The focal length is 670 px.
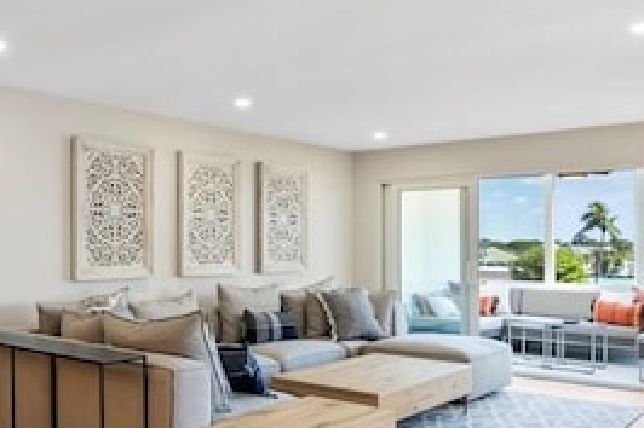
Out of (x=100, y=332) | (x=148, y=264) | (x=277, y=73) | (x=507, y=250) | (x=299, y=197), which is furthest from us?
(x=507, y=250)

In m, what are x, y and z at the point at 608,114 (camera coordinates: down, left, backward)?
(-0.84, -2.37, -6.36)

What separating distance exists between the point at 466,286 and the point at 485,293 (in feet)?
3.03

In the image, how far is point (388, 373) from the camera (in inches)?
188

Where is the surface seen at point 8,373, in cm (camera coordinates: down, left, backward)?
(94, 184, -364)

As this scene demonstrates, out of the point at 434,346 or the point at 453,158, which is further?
the point at 453,158

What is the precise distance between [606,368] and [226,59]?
17.9 ft

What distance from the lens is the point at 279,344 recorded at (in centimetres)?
553

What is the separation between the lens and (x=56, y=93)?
15.0 feet

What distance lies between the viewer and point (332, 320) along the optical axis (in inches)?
243

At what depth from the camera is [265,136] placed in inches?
270

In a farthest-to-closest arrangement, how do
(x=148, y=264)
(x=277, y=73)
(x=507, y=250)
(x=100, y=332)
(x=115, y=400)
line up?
(x=507, y=250) → (x=148, y=264) → (x=277, y=73) → (x=100, y=332) → (x=115, y=400)

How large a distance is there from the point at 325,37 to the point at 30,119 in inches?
86.2

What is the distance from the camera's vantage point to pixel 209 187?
19.7 feet

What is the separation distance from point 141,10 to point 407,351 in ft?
12.0

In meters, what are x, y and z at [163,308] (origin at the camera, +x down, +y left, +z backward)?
(0.71, 1.21, -4.89)

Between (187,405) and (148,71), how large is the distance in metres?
2.20

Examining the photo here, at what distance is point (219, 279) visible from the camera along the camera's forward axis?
19.9 feet

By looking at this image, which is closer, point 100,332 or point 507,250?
point 100,332

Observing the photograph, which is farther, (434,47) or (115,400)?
(434,47)

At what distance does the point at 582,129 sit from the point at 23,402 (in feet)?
19.0

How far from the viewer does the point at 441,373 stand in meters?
4.92

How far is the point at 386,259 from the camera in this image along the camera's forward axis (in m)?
8.07
